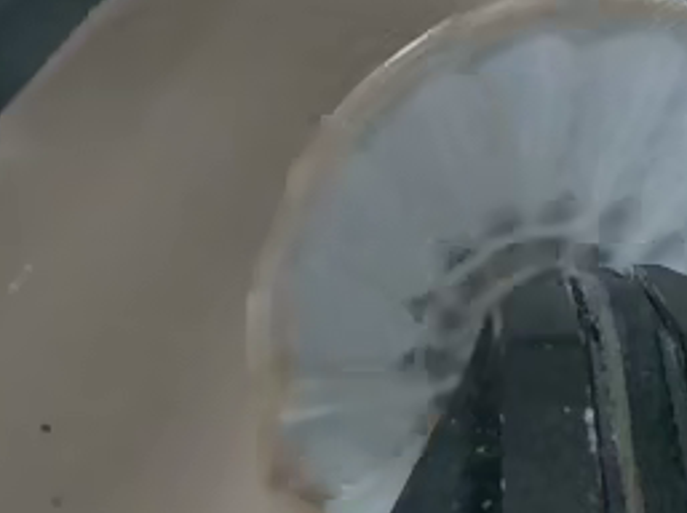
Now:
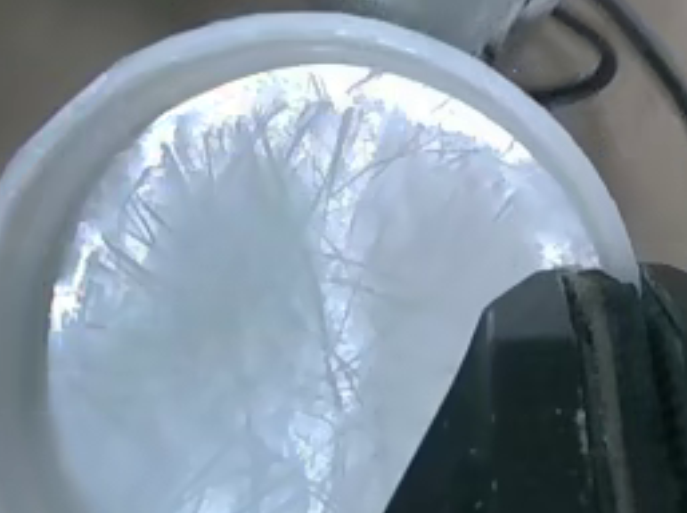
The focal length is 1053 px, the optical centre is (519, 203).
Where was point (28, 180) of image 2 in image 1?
moved
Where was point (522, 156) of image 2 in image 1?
moved
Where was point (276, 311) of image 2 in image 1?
out of view
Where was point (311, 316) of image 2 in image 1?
out of view
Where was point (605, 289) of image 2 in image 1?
on the gripper
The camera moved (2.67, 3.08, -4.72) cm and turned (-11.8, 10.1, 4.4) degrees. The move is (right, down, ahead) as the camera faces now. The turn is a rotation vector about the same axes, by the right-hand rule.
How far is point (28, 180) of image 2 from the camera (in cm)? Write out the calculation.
Same point in image 1: it moved, so can't triangulate
Depth ≈ 10.3 cm
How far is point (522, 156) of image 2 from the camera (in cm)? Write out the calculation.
Same point in image 1: it moved, so can't triangulate
Depth ≈ 11.1 cm
